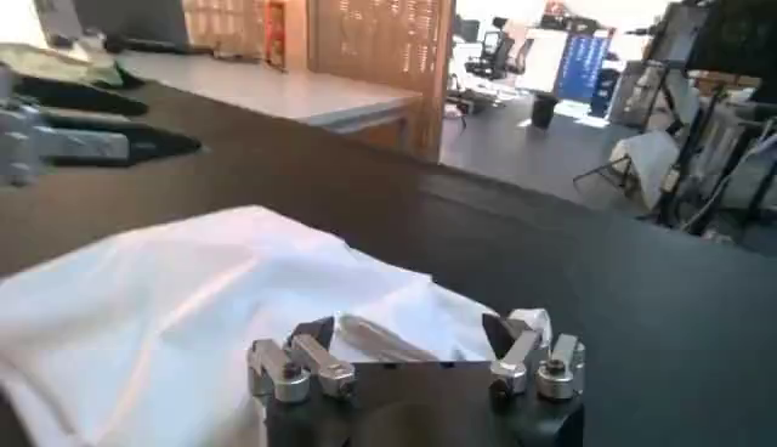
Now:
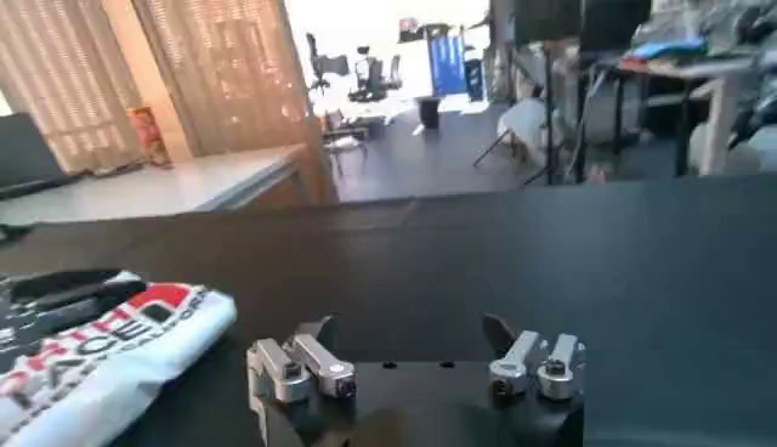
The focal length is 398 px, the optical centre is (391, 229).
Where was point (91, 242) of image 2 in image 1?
[194, 116]
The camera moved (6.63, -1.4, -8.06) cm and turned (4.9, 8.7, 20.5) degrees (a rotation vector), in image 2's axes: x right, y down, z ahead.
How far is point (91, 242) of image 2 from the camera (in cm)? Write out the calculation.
In image 1: (194, 116)
Lens distortion: small
With the camera's turn undone = (194, 116) rotated by (-4.9, -8.7, -20.5) degrees = (92, 235)
Parallax in y = 235 - 242 = -7 px, too small to triangulate
Estimated depth ≈ 73.1 cm
